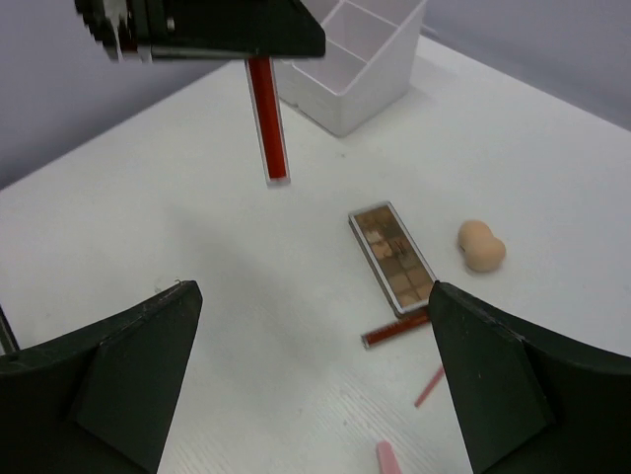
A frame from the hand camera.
Tell me how far into the scene the dark-red stick at (396, 331) sits, measured from the camera. I need it in meters. A rough figure will do. -> 0.36 m.
Tell me how far into the scene the spot at pixel (54, 372) sits, measured from the camera. I need it in meters. A rough figure will do. -> 0.07 m.
Tell me how far into the scene the pink stick at (430, 386) sits, measured from the camera. I need it in meters. A rough figure will do. -> 0.34 m.
Tell me how far into the scene the spot at pixel (443, 293) sits, measured from the camera. I need it in meters. A rough figure will do. -> 0.13 m.
Tell me how far into the scene the spot at pixel (141, 213) sits, measured from the camera. I need it in meters. A rough figure will do. -> 0.47 m.
Tell me how far into the scene the spot at pixel (556, 362) sits, measured from the camera. I need it in meters. A rough figure will do. -> 0.07 m.
Relative to the camera, is the spot at pixel (352, 164) farther off than the spot at pixel (262, 366)? -> Yes.
The dark-red stick at (396, 331) to the spot at pixel (54, 372), how far (meters)? A rough figure will do. -> 0.33 m.
